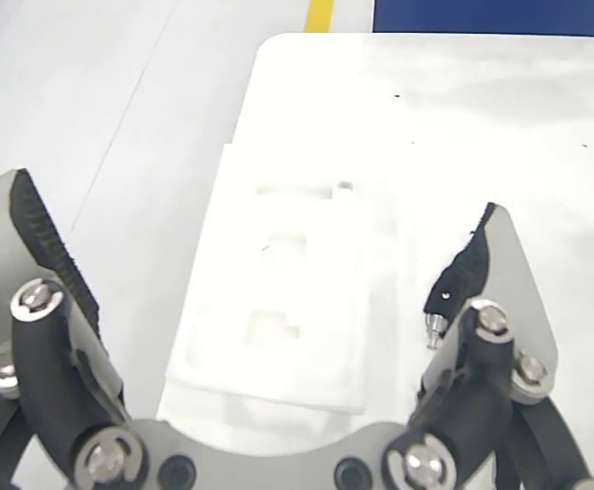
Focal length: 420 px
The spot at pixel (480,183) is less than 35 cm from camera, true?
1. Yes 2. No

2.

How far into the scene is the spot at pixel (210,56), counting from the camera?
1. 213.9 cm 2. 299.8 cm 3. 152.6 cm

3.

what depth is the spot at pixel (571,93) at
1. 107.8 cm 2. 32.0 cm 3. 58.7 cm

3.

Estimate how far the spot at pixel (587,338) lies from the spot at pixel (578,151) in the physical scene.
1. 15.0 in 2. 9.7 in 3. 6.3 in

2.

